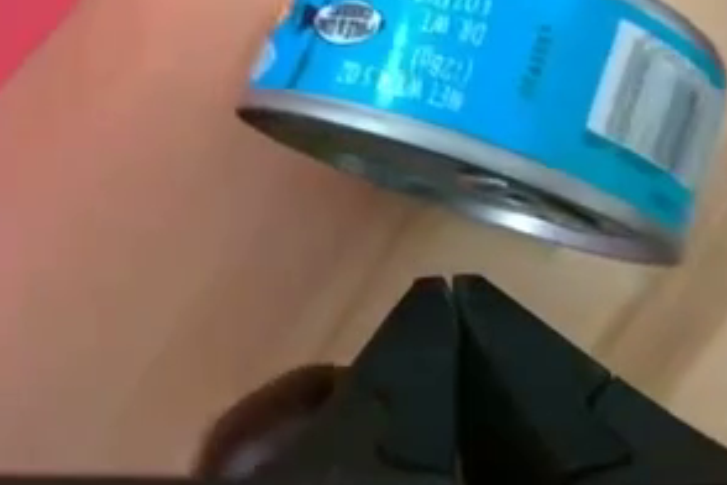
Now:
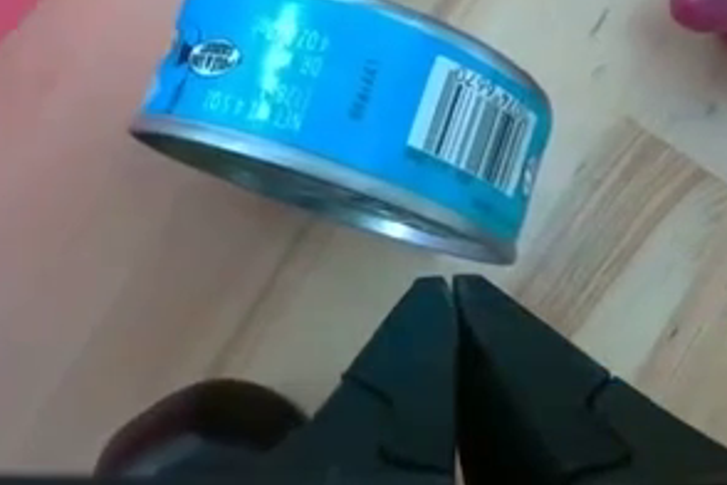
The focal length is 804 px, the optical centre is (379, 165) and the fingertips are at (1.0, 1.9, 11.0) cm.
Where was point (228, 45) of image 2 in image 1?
[366, 7]
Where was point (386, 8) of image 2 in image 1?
out of view
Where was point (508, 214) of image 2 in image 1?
[682, 207]
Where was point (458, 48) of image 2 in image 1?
[641, 11]
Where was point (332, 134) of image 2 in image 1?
[496, 114]
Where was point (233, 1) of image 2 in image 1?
out of view
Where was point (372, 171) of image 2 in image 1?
[539, 158]
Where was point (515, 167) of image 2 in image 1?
[694, 153]
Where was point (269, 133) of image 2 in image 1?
[420, 113]
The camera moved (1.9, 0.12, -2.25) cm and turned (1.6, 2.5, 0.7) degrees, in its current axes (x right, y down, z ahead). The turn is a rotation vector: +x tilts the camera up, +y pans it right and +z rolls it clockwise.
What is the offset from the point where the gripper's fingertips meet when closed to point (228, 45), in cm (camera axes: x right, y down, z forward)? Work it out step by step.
Same point in image 1: (366, 7)
Lens distortion: small
With the camera's turn undone = (366, 7) rotated by (-1.6, -2.5, -0.7) degrees = (329, 30)
Parallax in x = 329 − 228 = 101 px
Pixels from centre = 329 − 379 = -50 px
Depth = (focal length × move right − pixels from centre × move ahead) / parallax = (804 × 1.9 − (-50) × (-2.25)) / 101 = (1527.6 − 112.5) / 101 = 1415.1 / 101 = 14.0 cm
Right of the camera = (x − centre x) × depth / focal length = (228 − 379) × 14.0 / 804 = -2.6 cm
Down from the camera = (y − centre y) × depth / focal length = (45 − 165) × 14.0 / 804 = -2.1 cm
From the fingertips = (right, down, depth) − fingertips = (-2.6, -2.1, 14.0) − (1.0, 1.9, 11.0) = (-3.6, -4.0, 3.0) cm
Between the fingers? no
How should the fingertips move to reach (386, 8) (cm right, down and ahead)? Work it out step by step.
Same point in image 1: out of view, so can't triangulate
Depth ≈ 13.7 cm
Right of the camera = (x − centre x) × depth / focal length = (386 − 379) × 13.7 / 804 = 0.1 cm
Down from the camera = (y − centre y) × depth / focal length = (8 − 165) × 13.7 / 804 = -2.7 cm
From the fingertips = (right, down, depth) − fingertips = (0.1, -2.7, 13.7) − (1.0, 1.9, 11.0) = (-0.9, -4.6, 2.7) cm
Between the fingers? no
